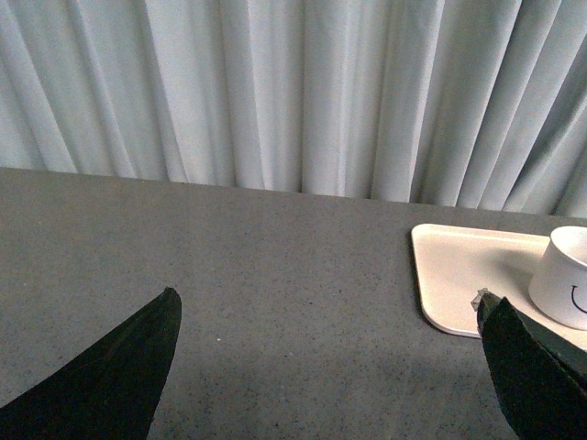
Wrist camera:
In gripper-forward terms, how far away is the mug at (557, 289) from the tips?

Approx. 24.0 centimetres.

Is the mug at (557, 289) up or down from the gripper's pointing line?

Down.

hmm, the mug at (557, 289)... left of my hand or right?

Right.

